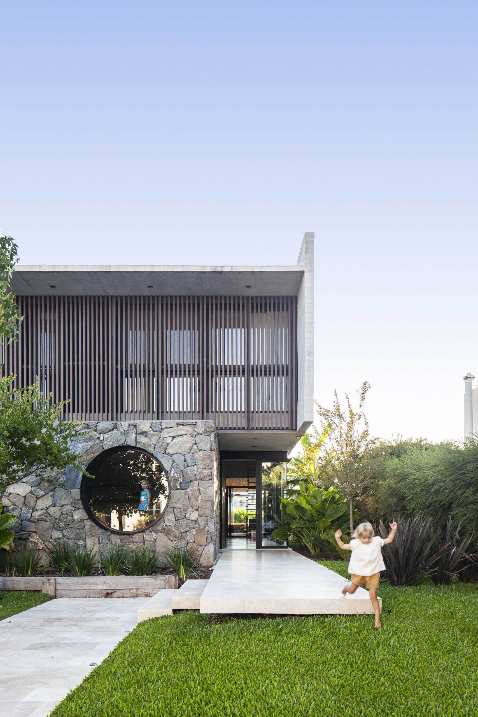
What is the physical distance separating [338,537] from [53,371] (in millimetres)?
8819

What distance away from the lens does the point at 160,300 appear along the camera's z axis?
13703 millimetres

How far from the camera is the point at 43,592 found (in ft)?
36.0

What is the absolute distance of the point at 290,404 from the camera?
1326cm

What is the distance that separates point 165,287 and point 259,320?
2.42 m

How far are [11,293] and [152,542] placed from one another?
274 inches

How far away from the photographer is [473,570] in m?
11.2

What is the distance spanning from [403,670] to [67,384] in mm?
10266

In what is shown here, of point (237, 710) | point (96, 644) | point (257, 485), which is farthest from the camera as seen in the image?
point (257, 485)

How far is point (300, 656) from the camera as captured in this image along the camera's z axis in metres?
5.30

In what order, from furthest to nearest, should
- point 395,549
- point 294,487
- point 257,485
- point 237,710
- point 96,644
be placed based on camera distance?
point 294,487
point 257,485
point 395,549
point 96,644
point 237,710

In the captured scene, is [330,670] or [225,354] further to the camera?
[225,354]

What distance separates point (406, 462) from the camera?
49.6 ft

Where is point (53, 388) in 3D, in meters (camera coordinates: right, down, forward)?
(-4.42, 0.72, 13.36)

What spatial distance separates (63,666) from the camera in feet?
19.4

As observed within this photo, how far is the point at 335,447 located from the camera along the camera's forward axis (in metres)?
16.2

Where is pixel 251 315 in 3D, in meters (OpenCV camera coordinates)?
(0.29, -1.04, 13.65)

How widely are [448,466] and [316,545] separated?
483cm

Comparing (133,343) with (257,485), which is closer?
(133,343)

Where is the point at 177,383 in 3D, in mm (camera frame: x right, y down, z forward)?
(-1470, 582, 13344)

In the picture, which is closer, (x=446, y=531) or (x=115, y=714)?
(x=115, y=714)

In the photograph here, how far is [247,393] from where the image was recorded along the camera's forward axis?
43.6 feet

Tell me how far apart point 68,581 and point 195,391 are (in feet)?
15.9
